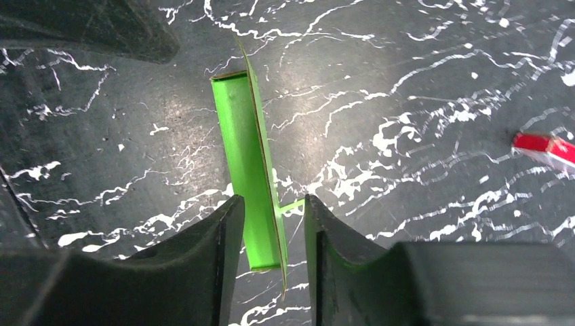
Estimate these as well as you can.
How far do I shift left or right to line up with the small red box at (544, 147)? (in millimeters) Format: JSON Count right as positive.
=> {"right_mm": 232}
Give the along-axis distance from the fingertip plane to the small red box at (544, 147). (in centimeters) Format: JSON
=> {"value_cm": 9}
